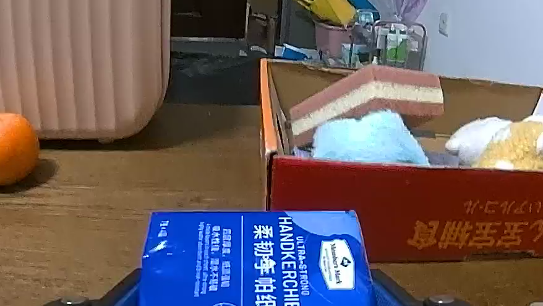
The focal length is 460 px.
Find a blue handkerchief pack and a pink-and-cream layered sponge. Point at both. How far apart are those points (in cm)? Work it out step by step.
Blue handkerchief pack: pixel (255, 278), depth ≈ 13.5 cm
Pink-and-cream layered sponge: pixel (367, 97), depth ≈ 28.4 cm
Offset across the image ≈ 10.2 cm
Depth offset = 28.4 - 13.5 = 14.9 cm
Total distance = √(offset across the image² + depth offset²) = √(10.2² + 14.9²) = 18.1 cm
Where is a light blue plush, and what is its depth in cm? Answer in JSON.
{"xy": [364, 137], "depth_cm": 26.7}
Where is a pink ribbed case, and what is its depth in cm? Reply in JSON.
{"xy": [21, 12], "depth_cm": 34.0}
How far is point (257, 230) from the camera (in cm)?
14.9
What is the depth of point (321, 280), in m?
0.134
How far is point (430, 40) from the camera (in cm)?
188.6
